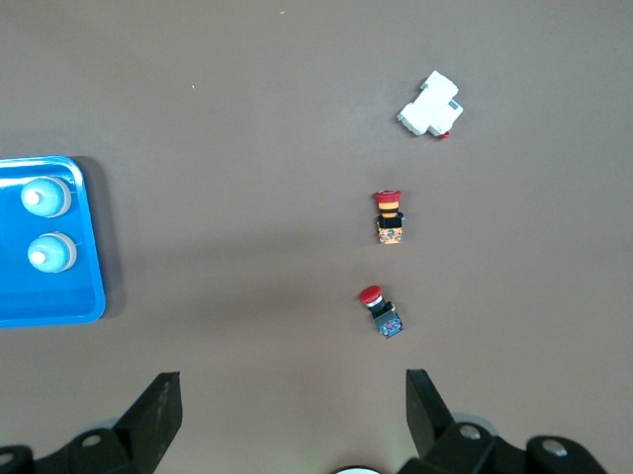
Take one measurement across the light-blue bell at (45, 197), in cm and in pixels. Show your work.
Physical span ≈ 5.9 cm
Edges: (45, 177), (45, 216)
Apparent span = 216 − 177 = 39 px
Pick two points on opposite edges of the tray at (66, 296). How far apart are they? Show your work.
Physical span ≈ 26.6 cm
Edges: (52, 156), (52, 324)
Apparent span = 324 − 156 = 168 px
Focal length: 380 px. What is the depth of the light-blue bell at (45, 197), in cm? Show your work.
Depth = focal length × physical span / apparent span = 380 × 5.9 / 39 = 57.5 cm
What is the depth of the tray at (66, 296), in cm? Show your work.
Depth = focal length × physical span / apparent span = 380 × 26.6 / 168 = 60.2 cm
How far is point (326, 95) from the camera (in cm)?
56.0
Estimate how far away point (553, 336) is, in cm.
61.5
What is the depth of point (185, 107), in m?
0.569
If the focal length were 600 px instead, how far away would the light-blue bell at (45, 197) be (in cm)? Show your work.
Depth = focal length × physical span / apparent span = 600 × 5.9 / 39 = 90.8 cm
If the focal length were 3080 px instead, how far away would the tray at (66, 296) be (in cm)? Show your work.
Depth = focal length × physical span / apparent span = 3080 × 26.6 / 168 = 487.7 cm
